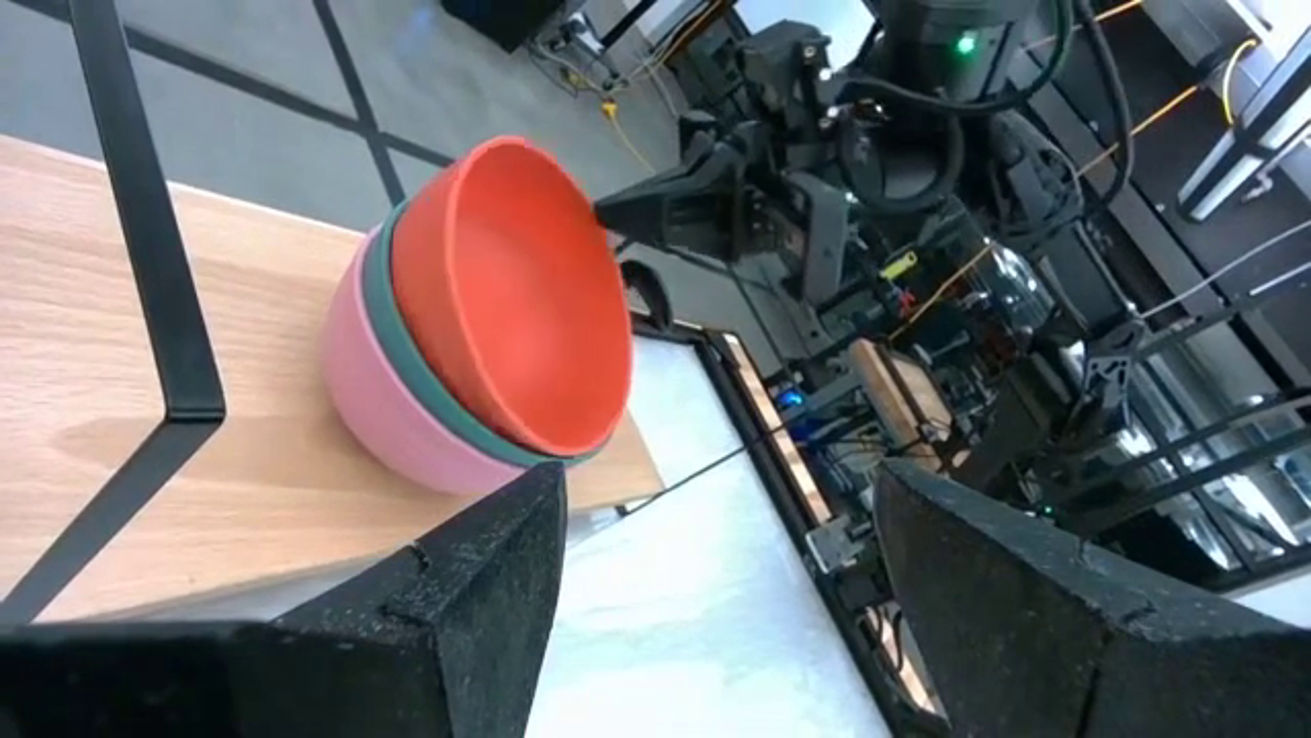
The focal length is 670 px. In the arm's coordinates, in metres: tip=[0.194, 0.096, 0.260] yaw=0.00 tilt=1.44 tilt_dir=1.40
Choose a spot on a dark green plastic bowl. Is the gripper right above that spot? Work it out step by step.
Dark green plastic bowl: at (443, 380)
Where the gripper would land: below the image
Offset right in the image ≈ -0.018 m
Offset up in the image ≈ 0.102 m
Image right, in the arm's axes = (cos(yaw), sin(yaw)) = (cos(0.00), sin(0.00)) = (1.000, 0.000)
Image up, in the arm's axes = (-sin(yaw), cos(yaw)) = (0.000, 1.000)
Move = offset right × image right + offset up × image up = -0.018 × (1.000, 0.000) + 0.102 × (0.000, 1.000) = (-0.018, 0.102) m
New position = tip + move = (0.194, 0.096) + (-0.018, 0.102) = (0.176, 0.198) m
Length of the move = √((-0.018)² + 0.102²) = 0.104 m
Lined up (within 0.02 m)? 0.104 ≥ 0.02, so no
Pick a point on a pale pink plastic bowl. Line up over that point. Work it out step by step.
Pale pink plastic bowl: at (390, 411)
Where the gripper would land: below the image
Offset right in the image ≈ -0.020 m
Offset up in the image ≈ 0.104 m
Image right, in the arm's axes = (cos(yaw), sin(yaw)) = (cos(0.00), sin(0.00)) = (1.000, 0.000)
Image up, in the arm's axes = (-sin(yaw), cos(yaw)) = (0.000, 1.000)
Move = offset right × image right + offset up × image up = -0.020 × (1.000, 0.000) + 0.104 × (0.000, 1.000) = (-0.020, 0.104) m
New position = tip + move = (0.194, 0.096) + (-0.020, 0.104) = (0.174, 0.200) m
Length of the move = √((-0.020)² + 0.104²) = 0.106 m
Lined up before the move (within 0.02 m)? 0.106 ≥ 0.02, so no
